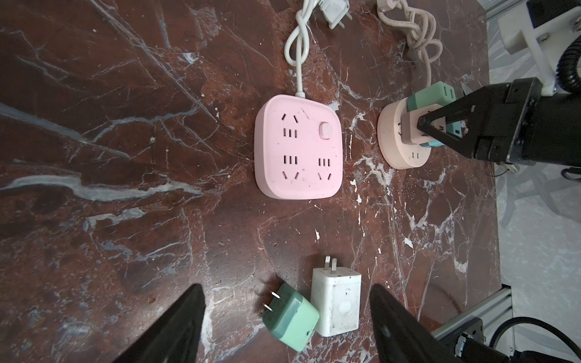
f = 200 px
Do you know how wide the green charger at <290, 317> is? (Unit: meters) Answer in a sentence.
A grasp on the green charger at <290, 317> requires a jaw opening of about 0.052 m.
